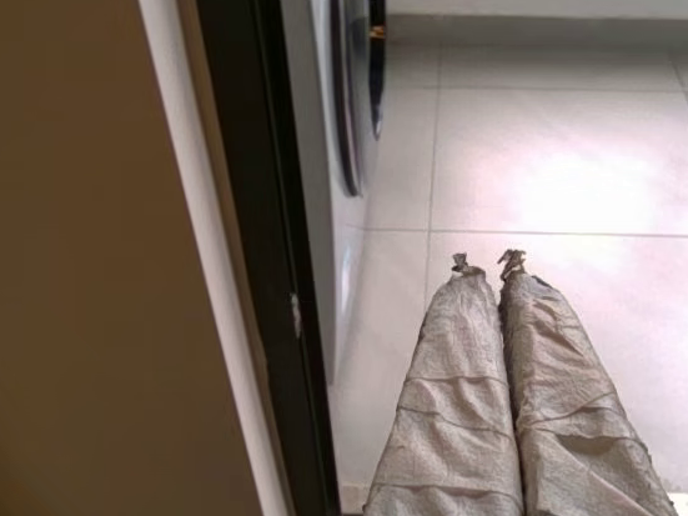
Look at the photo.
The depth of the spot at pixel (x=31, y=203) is 57.9 centimetres.
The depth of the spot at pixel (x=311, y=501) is 92.2 centimetres.
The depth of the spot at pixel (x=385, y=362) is 133.8 centimetres.
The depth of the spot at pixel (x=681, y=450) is 115.7 centimetres.
